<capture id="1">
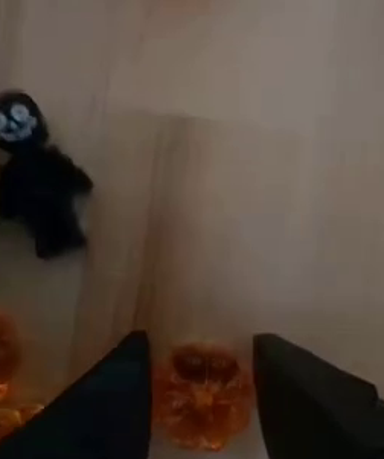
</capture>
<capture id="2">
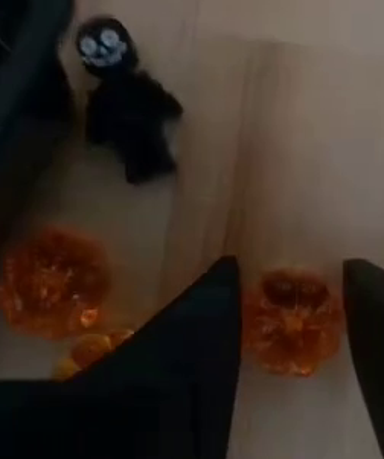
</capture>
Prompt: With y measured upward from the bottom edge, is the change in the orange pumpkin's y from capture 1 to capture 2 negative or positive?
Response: Positive

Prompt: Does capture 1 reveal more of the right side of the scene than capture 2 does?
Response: Yes

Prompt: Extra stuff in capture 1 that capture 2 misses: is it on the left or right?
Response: Right

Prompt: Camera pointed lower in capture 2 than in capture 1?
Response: Yes

